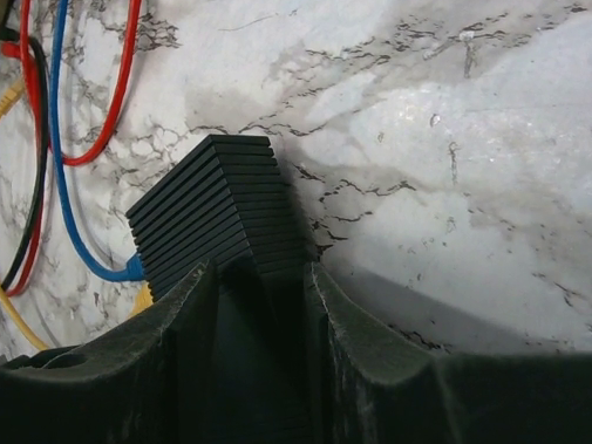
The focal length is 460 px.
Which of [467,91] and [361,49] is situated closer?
[467,91]

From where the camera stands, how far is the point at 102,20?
0.954ft

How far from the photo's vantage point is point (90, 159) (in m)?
0.298

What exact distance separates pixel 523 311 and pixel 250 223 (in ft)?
0.265

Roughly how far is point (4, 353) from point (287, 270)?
1.415ft

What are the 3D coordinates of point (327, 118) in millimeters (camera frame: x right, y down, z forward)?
(11, -37, 163)

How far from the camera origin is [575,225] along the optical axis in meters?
0.112

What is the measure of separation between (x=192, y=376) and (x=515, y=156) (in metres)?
0.098

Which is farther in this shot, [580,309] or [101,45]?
[101,45]

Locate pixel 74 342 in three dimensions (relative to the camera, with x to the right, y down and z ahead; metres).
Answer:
(-0.158, 0.086, 0.322)

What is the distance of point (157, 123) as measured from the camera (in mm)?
243

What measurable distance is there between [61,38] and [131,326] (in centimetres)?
32.0

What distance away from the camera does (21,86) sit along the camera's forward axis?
0.395 metres

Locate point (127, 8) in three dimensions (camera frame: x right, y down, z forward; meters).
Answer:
(-0.102, -0.128, 0.268)

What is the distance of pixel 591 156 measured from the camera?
0.110 metres

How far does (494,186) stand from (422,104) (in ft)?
0.108

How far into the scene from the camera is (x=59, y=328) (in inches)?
13.43

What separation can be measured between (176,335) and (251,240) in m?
0.058

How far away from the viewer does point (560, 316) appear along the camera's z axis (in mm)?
114

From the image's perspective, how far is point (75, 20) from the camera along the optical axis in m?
0.322

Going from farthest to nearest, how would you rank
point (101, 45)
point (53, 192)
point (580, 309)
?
point (53, 192), point (101, 45), point (580, 309)

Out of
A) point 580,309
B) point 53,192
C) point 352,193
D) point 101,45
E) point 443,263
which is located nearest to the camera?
point 580,309
